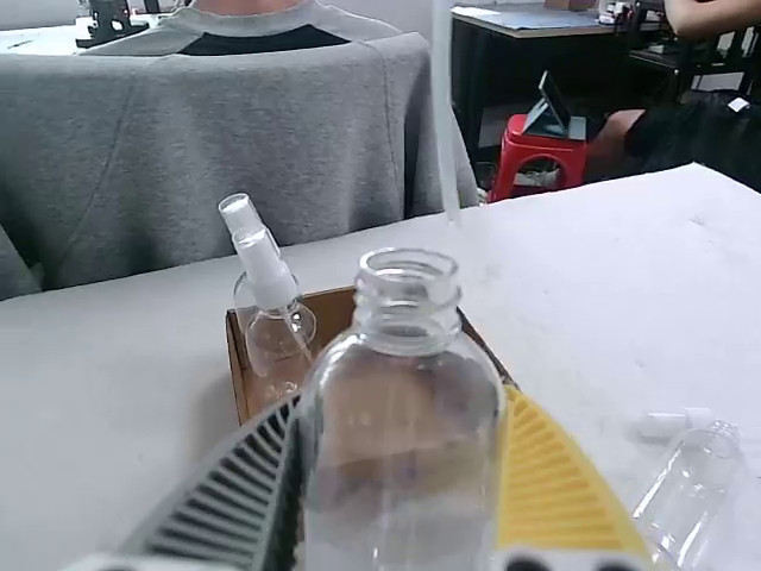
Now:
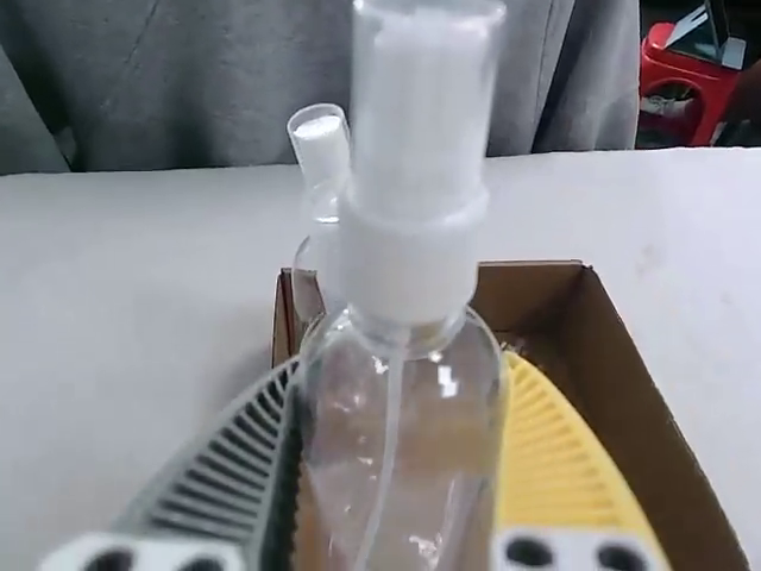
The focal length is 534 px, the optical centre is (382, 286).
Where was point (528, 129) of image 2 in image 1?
[397, 203]
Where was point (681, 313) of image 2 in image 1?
[517, 307]
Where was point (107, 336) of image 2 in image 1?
[105, 397]
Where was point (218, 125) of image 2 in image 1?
[163, 237]
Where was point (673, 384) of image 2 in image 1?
[513, 352]
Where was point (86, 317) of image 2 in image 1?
[85, 389]
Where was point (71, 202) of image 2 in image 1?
[53, 315]
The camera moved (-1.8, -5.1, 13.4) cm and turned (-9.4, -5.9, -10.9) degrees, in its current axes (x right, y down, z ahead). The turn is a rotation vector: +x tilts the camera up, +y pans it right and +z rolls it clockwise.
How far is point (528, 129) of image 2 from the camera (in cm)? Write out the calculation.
In image 1: (397, 203)
Lens distortion: small
Corrected for the turn = (397, 203) rotated by (9.4, 5.9, 10.9) degrees = (479, 119)
Shift in x = 479 - 528 = -49 px
Pixels from centre = 479 - 382 = 97 px
Depth = (focal length * move right - pixels from centre * move ahead) / shift = (534 * (-1.8) - 97 * 13.4) / (-49) = (-961.2 - 1299.8) / (-49) = -2261 / (-49) = 46.1 cm
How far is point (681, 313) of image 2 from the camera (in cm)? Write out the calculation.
In image 1: (517, 307)
Lens distortion: small
Corrected for the turn = (517, 307) rotated by (9.4, 5.9, 10.9) degrees = (579, 250)
Shift in x = 579 - 681 = -102 px
Pixels from centre = 579 - 382 = 197 px
Depth = (focal length * move right - pixels from centre * move ahead) / shift = (534 * (-1.8) - 197 * 13.4) / (-102) = (-961.2 - 2639.8) / (-102) = -3601 / (-102) = 35.3 cm
